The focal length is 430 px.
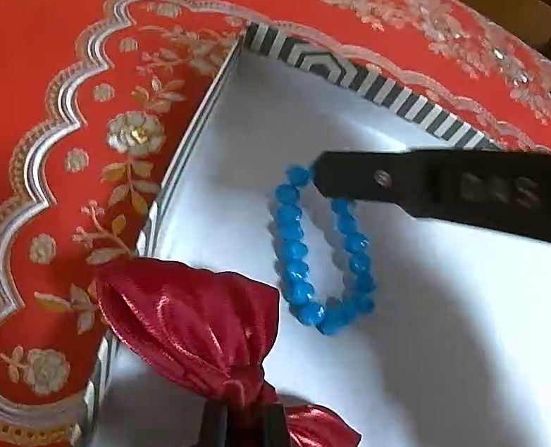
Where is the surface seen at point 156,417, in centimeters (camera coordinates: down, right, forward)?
(6.4, -4.0, 13.1)

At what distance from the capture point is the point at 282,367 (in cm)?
15.7

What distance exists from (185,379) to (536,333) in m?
0.212

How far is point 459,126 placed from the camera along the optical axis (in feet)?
0.761

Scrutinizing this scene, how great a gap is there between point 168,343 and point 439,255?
0.508ft

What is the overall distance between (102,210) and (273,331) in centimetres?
8.6

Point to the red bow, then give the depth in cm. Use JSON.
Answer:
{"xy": [192, 326], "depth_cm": 12.2}

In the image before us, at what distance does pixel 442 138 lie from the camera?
24.0cm

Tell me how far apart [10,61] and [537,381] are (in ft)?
1.123

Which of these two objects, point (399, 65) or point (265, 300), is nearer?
point (265, 300)

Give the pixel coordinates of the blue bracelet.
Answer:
(319, 270)

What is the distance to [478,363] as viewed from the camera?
0.193 metres

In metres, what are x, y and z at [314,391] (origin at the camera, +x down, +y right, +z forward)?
(0.064, 0.016, 0.157)

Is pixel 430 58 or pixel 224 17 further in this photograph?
pixel 430 58

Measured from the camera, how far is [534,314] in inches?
8.99

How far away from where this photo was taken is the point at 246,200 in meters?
0.191

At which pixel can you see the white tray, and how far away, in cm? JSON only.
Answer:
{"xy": [425, 348], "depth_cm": 18.5}

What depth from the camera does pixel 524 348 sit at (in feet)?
0.693

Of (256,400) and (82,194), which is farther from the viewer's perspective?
(82,194)

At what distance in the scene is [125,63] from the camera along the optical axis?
0.216 m
